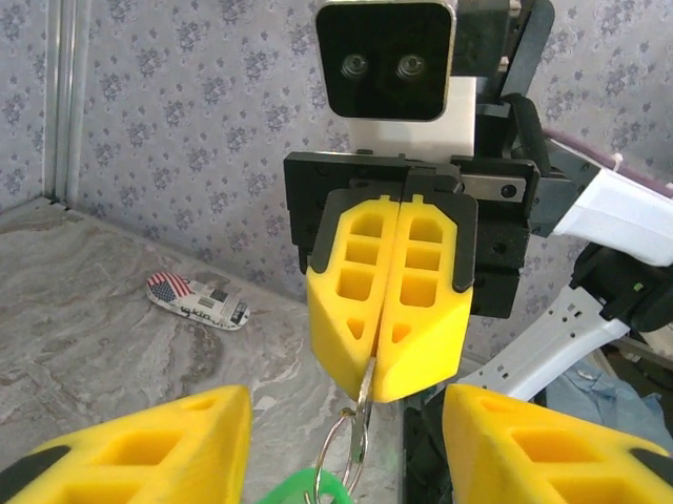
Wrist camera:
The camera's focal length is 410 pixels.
Of the spot at pixel <299, 432> and the spot at pixel <285, 311>, the camera is farther from the spot at pixel <285, 311>.
The camera sees the spot at pixel <143, 120> at a depth of 73 cm.
The spot at pixel <416, 462> and the spot at pixel <482, 122> are 47 cm apart.
The vector from the spot at pixel <143, 120> to the spot at pixel <299, 432> has a length of 59 cm.
The spot at pixel <482, 122> has a depth from the camera of 25 cm.
The spot at pixel <416, 462> is farther from the camera than the spot at pixel <354, 80> by 41 cm.
The 3D distance between the spot at pixel <354, 80> and the spot at pixel <285, 311> comes to 64 cm.
In this image, the depth of the spot at pixel <348, 176> is roughly 16 cm.
